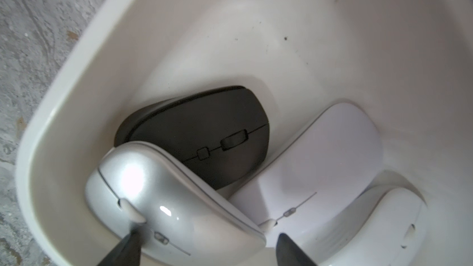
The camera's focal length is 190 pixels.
Alignment to the slim silver mouse at (146, 194), two components please: lateral and vertical. (in mm) Roughly is fine. Format: JSON Count right and down as positive.
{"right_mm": -28, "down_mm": -28}
Would you say the black mouse at (210, 127) is less than 130 mm from the gripper's fingertips? Format: JSON
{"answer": true}
